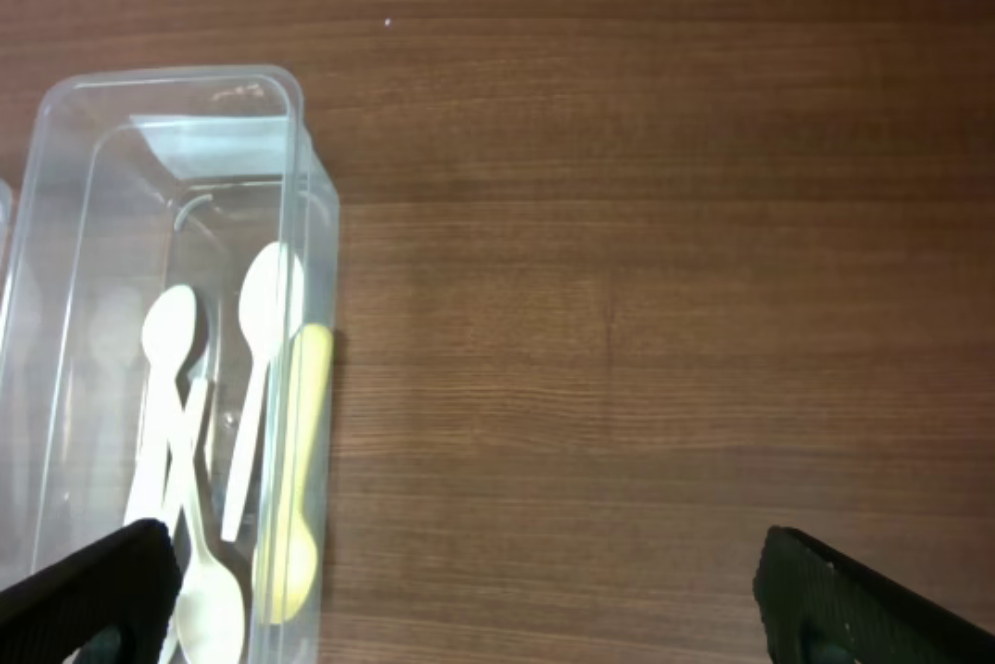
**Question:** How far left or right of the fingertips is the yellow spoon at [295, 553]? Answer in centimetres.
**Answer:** Left: 9.1 centimetres.

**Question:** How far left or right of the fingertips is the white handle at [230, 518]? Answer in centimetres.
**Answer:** Left: 13.2 centimetres.

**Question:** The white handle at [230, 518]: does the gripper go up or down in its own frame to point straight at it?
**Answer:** Down.

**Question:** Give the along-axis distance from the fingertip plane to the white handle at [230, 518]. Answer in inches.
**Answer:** 7.4 inches.

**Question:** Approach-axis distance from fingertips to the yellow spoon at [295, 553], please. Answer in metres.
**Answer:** 0.167 metres.

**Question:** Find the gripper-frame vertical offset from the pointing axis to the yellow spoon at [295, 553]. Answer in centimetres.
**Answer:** Down: 16.6 centimetres.

